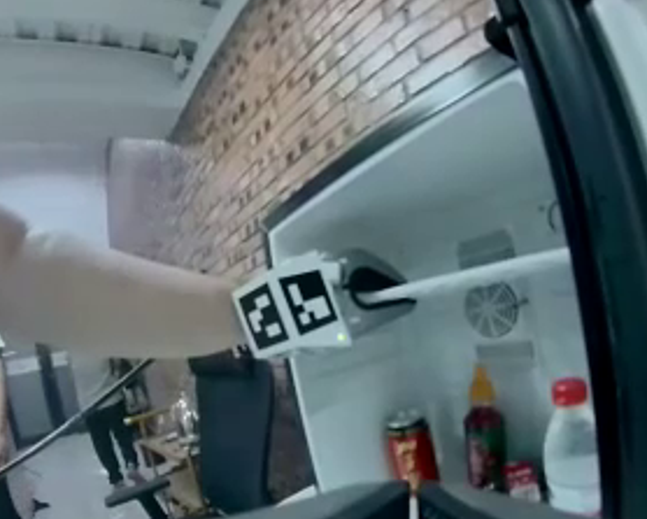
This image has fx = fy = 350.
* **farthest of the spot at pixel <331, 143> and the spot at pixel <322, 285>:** the spot at pixel <331, 143>
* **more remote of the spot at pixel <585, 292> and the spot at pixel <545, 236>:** the spot at pixel <545, 236>
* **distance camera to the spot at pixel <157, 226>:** 2766 millimeters
